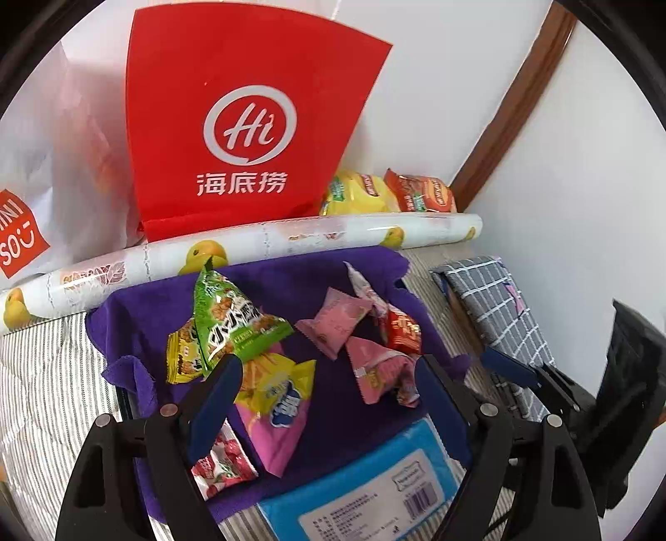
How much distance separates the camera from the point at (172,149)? 17.0 centimetres
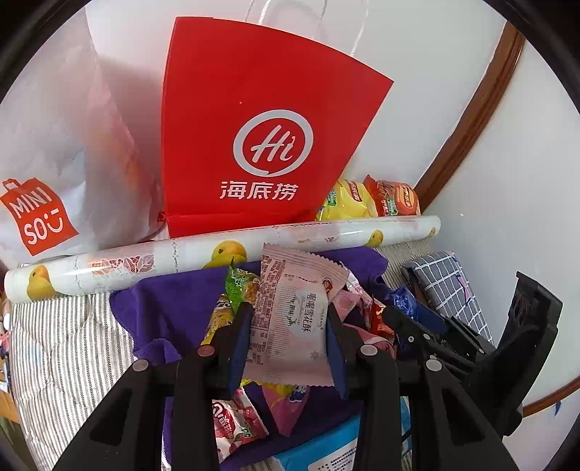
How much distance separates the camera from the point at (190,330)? 22.0 centimetres
